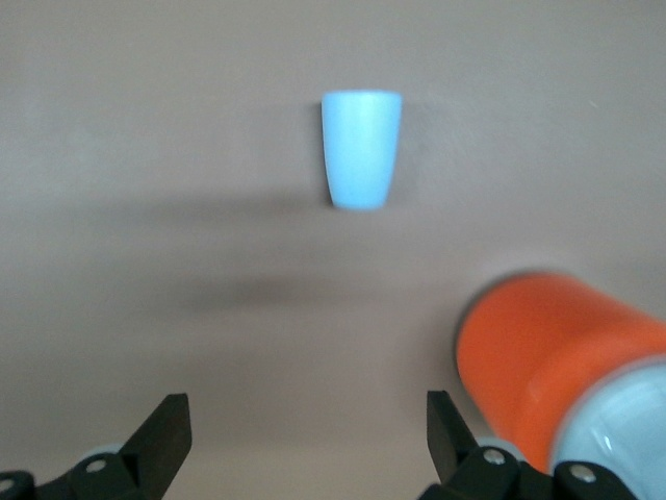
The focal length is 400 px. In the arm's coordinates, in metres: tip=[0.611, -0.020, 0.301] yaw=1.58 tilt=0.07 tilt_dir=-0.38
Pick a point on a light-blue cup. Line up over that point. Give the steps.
Light-blue cup: at (359, 119)
Spot straight below the gripper: (330, 257)
Error right in the image ≈ 0.029 m
Error up in the image ≈ 0.139 m
Image right, in the arm's axes = (cos(yaw), sin(yaw)) = (cos(1.58), sin(1.58)) = (-0.009, 1.000)
Image up, in the arm's axes = (-sin(yaw), cos(yaw)) = (-1.000, -0.009)
Move = error right × image right + error up × image up = 0.029 × (-0.009, 1.000) + 0.139 × (-1.000, -0.009) = (-0.139, 0.028) m
Goal = tip + move = (0.611, -0.020) + (-0.139, 0.028) = (0.472, 0.008) m
Length of the move = √((-0.139)² + 0.028²) = 0.142 m
Lined up to begin with (within 0.02 m)? 0.142 ≥ 0.02, so no
